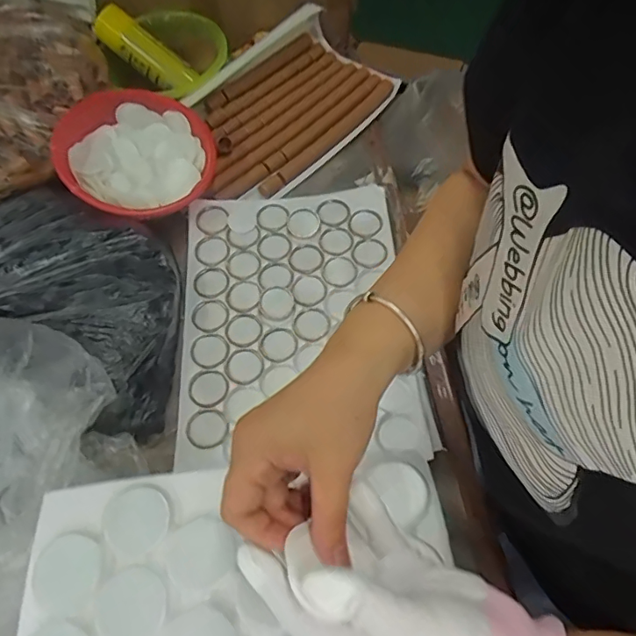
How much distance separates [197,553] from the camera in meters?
0.361

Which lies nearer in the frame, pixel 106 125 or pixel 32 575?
pixel 32 575

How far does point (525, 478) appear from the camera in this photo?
0.949ft

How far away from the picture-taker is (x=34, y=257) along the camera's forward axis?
67.4 cm

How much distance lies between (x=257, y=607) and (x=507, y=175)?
0.307 meters

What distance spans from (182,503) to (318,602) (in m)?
0.171

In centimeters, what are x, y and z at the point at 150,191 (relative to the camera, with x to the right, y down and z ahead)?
(-25.6, -19.2, 79.8)

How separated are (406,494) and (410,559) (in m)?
0.124

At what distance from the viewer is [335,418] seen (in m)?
0.279

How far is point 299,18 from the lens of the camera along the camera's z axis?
95.3 cm

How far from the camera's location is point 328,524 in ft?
0.901

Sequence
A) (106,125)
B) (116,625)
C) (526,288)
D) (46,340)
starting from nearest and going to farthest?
1. (526,288)
2. (116,625)
3. (46,340)
4. (106,125)

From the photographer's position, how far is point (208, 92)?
0.926m

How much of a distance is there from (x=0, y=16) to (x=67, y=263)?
47.6cm

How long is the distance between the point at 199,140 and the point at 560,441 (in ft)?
2.477

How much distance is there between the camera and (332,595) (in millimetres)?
244

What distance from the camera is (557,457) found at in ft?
0.848

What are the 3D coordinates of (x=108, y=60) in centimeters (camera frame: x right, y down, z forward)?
(-35.8, -43.9, 89.8)

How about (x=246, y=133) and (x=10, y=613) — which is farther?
(x=246, y=133)

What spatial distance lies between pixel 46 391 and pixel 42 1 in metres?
0.700

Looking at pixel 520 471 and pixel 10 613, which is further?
pixel 10 613

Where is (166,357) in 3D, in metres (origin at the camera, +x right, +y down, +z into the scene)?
(-0.198, 0.052, 0.672)

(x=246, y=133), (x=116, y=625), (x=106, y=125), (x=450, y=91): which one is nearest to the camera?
(x=116, y=625)
